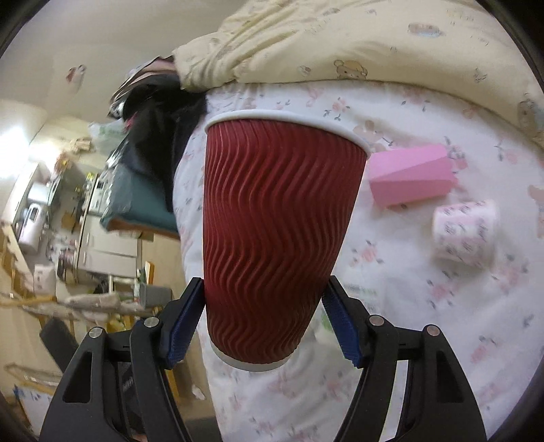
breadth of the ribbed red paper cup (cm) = 6
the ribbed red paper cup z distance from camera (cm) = 7
